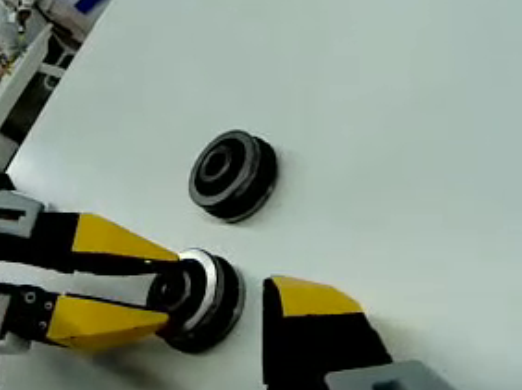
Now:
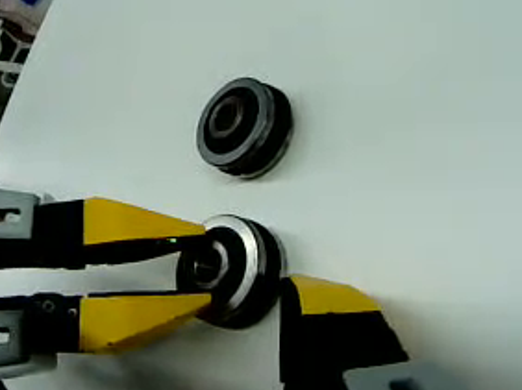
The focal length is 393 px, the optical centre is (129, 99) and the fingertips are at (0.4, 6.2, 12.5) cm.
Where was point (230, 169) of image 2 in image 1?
[212, 210]
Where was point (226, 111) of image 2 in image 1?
[217, 159]
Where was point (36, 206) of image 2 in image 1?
[40, 212]
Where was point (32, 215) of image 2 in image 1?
[35, 219]
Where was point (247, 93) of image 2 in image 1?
[237, 144]
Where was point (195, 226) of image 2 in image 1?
[169, 253]
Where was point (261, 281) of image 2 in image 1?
[215, 311]
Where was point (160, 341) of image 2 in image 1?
[120, 345]
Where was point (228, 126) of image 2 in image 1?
[215, 173]
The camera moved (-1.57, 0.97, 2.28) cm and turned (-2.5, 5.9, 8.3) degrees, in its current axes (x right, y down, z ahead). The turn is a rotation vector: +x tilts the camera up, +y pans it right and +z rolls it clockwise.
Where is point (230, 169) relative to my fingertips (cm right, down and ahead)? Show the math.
Match in image 1: (212, 210)
Lens distortion: small
Corrected for the turn = (212, 210) rotated by (2.5, -5.9, -8.3) degrees = (183, 180)
Shift in x = 183 - 230 = -47 px
Pixels from centre = 183 - 129 = 54 px
Depth = (focal length * move right - pixels from centre * move ahead) / shift = (393 * (-1.57) - 54 * 2.28) / (-47) = (-617.01 - 123.12) / (-47) = -740.13 / (-47) = 15.7 cm
Right of the camera ≈ 4.2 cm
Down from the camera ≈ 2.9 cm
Offset = (right, down, depth) - fingertips = (4.2, 2.9, 15.7) - (0.4, 6.2, 12.5) = (3.8, -3.3, 3.2) cm
If I closed now, would that point be between the fingertips? no
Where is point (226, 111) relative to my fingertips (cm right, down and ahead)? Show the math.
Match in image 1: (217, 159)
Lens distortion: small
Corrected for the turn = (217, 159) rotated by (2.5, -5.9, -8.3) degrees = (181, 131)
Shift in x = 181 - 226 = -45 px
Pixels from centre = 181 - 129 = 52 px
Depth = (focal length * move right - pixels from centre * move ahead) / shift = (393 * (-1.57) - 52 * 2.28) / (-45) = (-617.01 - 118.56) / (-45) = -735.57 / (-45) = 16.3 cm
Right of the camera = (x - centre x) * depth / focal length = (226 - 129) * 16.3 / 393 = 4.0 cm
Down from the camera = (y - centre y) * depth / focal length = (111 - 99) * 16.3 / 393 = 0.5 cm
Offset = (right, down, depth) - fingertips = (4.0, 0.5, 16.3) - (0.4, 6.2, 12.5) = (3.6, -5.7, 3.8) cm
If I closed now, would that point be between the fingertips? no
